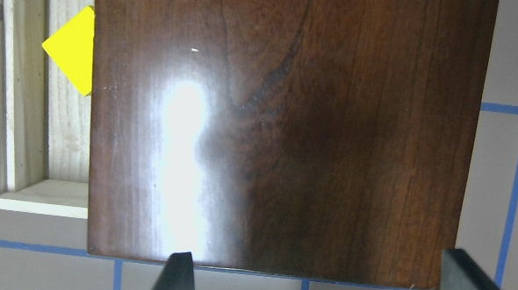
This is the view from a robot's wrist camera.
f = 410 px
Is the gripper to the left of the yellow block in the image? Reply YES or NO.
NO

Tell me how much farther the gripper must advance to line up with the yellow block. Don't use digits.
One hundred fifty-five millimetres

